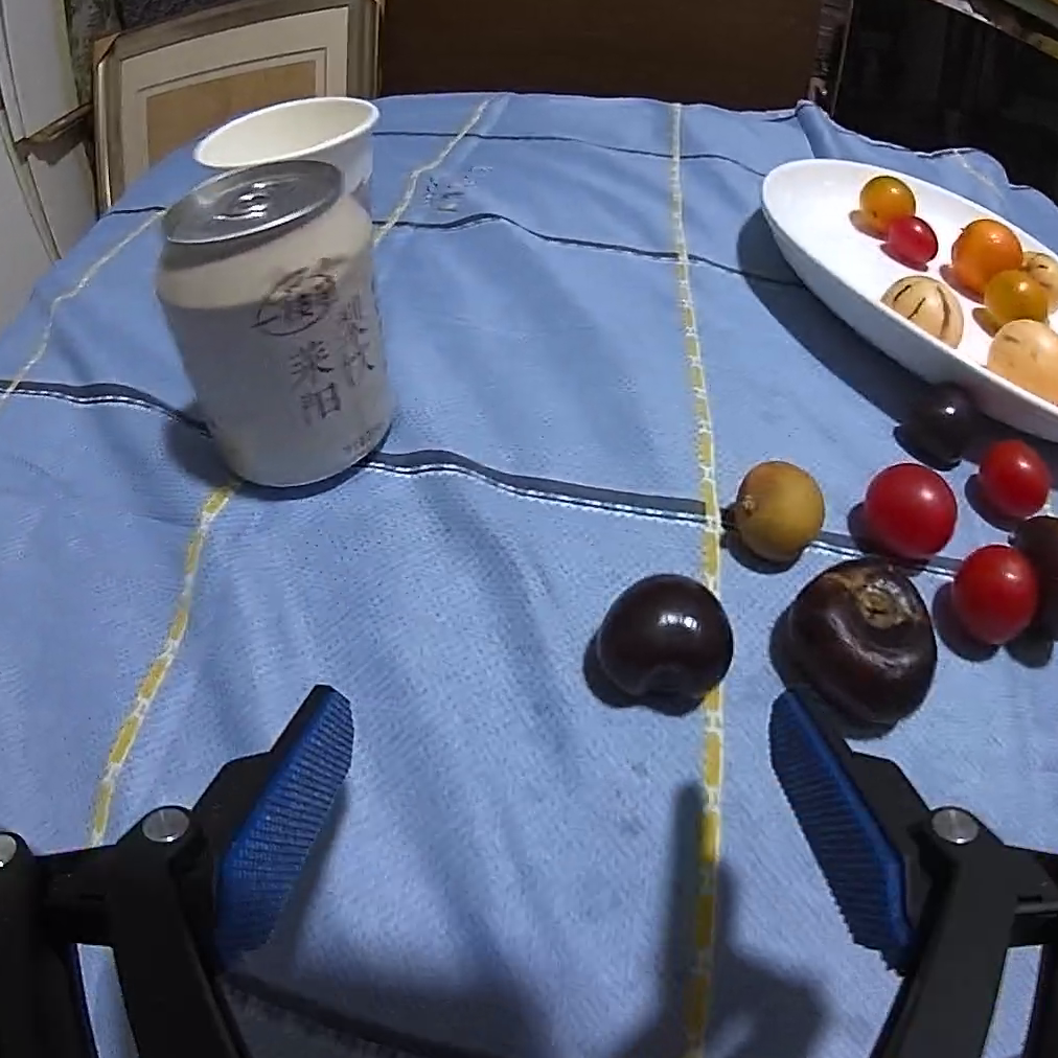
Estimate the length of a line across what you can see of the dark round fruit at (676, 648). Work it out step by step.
Real size ≈ 3.3 cm
Edges: (605, 613), (725, 673)
Size in pixels = √((725 - 605)² + (673 - 613)²) = 134 px
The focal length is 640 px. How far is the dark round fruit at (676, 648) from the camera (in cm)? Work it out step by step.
Distance = focal length × real size / size in pixels = 640 × 3.3 / 134 = 15.8 cm
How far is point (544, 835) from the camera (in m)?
0.14
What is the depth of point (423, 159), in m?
0.37
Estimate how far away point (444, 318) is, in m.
0.25
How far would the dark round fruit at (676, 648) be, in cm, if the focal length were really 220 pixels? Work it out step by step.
Distance = focal length × real size / size in pixels = 220 × 3.3 / 134 = 5.4 cm
